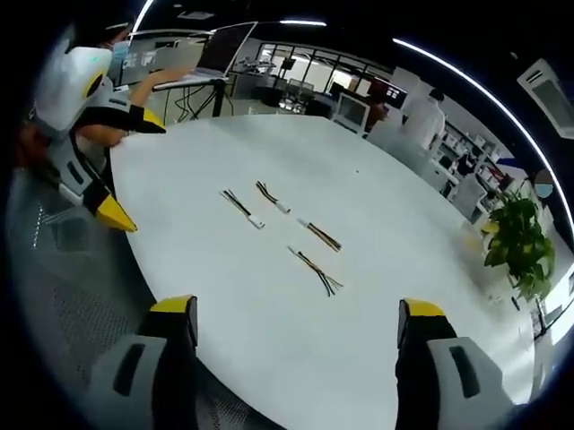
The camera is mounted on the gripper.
What is the depth value of point [204, 325]?
1) 0.249 m
2) 0.157 m
Answer:
2
checking depth order, point [220, 167] or point [378, 296] nearer the camera?
1) point [378, 296]
2) point [220, 167]
Answer:
1
Point [242, 354] is how far from the camera?
1) 0.149 m
2) 0.308 m
Answer:
1
Give me the range from the camera to point [348, 219].
1) 0.230 m
2) 0.365 m
3) 0.144 m
Answer:
2
Using depth, how far is point [245, 195] from point [220, 167]?
1) 0.344 m
2) 0.625 m
3) 0.189 m
4) 0.104 m
Answer:
4
